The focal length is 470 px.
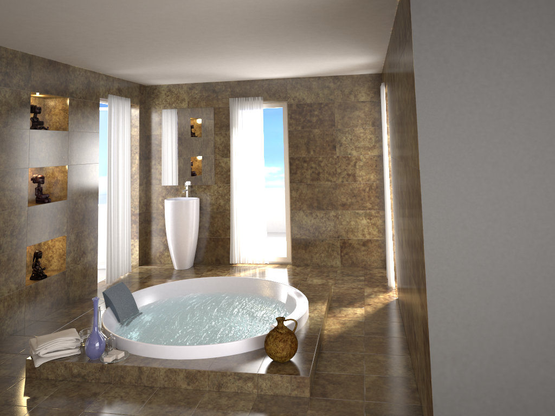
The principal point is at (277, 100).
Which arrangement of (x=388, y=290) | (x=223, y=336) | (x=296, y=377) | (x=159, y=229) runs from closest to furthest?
1. (x=296, y=377)
2. (x=223, y=336)
3. (x=388, y=290)
4. (x=159, y=229)

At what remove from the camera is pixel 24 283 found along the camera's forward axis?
4228mm

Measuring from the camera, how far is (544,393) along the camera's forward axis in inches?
84.5

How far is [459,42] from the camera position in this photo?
236 cm

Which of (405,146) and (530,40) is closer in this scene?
(530,40)

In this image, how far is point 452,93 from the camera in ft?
7.69

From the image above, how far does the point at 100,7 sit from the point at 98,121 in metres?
2.79

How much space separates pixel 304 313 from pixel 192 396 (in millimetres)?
1139

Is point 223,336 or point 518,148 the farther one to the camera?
point 223,336

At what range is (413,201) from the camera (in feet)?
8.85

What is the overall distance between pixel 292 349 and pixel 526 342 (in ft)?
4.90

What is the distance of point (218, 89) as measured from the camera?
6.58 meters

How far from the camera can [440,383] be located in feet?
7.32

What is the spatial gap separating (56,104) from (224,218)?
8.72 ft

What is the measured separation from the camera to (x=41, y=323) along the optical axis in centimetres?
431

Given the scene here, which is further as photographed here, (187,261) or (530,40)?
(187,261)

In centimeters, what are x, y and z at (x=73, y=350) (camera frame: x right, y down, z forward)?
(-145, 178, 333)

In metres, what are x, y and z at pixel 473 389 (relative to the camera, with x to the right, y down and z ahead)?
(0.92, 1.36, 2.20)

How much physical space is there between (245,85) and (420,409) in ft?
14.6

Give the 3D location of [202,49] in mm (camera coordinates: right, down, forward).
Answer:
(-712, -482, 4441)

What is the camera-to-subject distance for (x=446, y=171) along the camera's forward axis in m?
2.31

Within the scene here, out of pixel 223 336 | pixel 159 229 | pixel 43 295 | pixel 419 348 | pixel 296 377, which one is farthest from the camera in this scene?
pixel 159 229

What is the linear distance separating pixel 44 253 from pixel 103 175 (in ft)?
5.54
